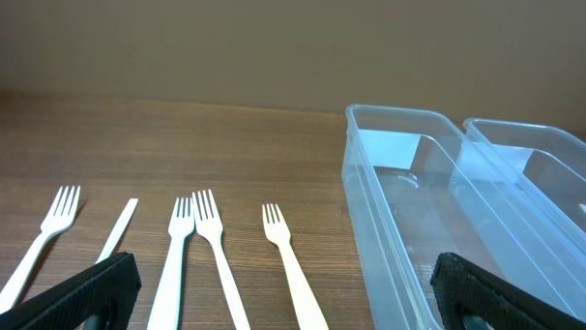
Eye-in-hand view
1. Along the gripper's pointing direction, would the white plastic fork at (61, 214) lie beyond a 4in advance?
Yes.
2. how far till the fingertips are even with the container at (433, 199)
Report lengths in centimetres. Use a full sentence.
In the gripper's forward direction, the gap from the tips to the container at (433, 199) measures 27.6cm.
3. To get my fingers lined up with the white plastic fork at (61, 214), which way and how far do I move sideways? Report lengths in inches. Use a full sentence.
In the left-right direction, the white plastic fork at (61, 214) is displaced from the claw by 9.6in to the left.
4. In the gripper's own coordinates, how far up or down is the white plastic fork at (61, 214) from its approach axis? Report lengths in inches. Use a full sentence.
For the arm to point straight at the white plastic fork at (61, 214), its up/down shift in the end effector's frame is 5.1in down.
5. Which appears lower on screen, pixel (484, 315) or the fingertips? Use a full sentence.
In the image, pixel (484, 315) appears lower than the fingertips.
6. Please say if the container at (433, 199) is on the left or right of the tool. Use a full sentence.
With the gripper as reference, the container at (433, 199) sits to the right.
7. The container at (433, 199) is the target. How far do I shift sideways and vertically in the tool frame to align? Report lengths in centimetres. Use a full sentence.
Aligning the claw with the container at (433, 199) in the tool frame takes 19.2cm to the right and 16.1cm down.
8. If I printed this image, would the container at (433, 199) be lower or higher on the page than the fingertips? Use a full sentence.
In the image, the container at (433, 199) appears higher than the fingertips.
